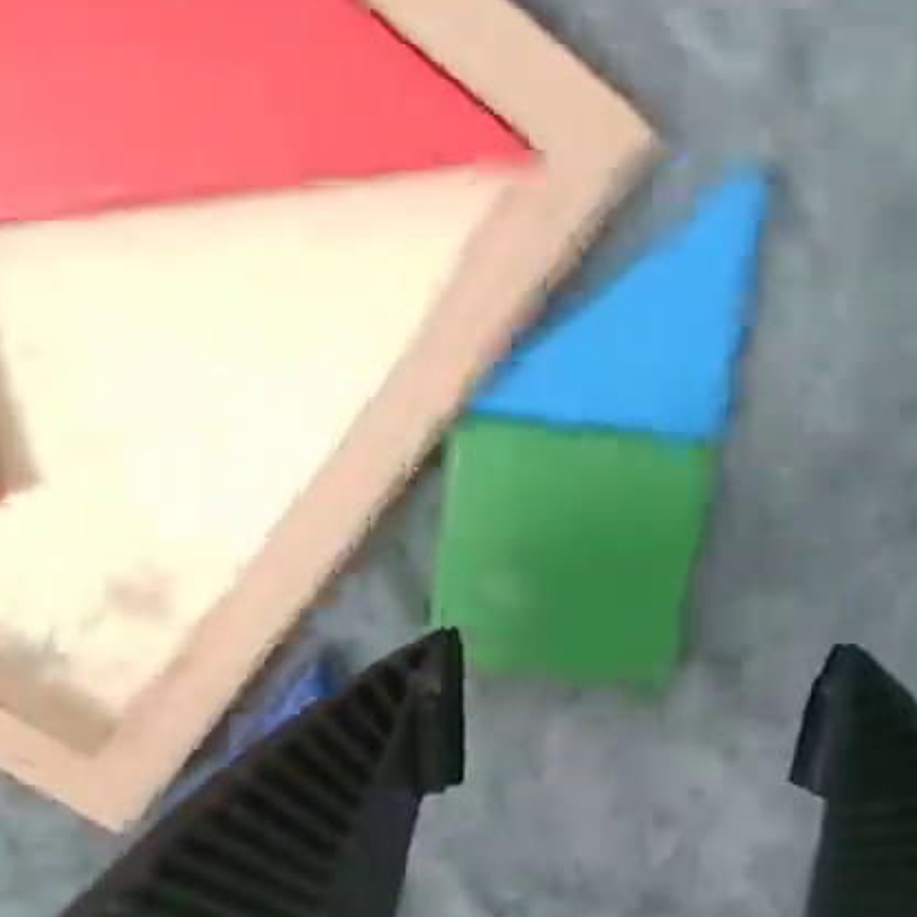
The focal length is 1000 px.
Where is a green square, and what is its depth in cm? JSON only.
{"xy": [572, 530], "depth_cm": 13.6}
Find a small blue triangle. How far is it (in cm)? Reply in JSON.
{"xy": [635, 360], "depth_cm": 12.9}
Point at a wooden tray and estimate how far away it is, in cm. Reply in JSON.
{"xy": [93, 710], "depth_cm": 14.4}
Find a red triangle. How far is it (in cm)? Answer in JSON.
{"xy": [58, 93], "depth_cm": 11.1}
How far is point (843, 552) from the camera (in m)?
0.146
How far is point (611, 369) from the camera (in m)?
0.129
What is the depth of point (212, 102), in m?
0.112
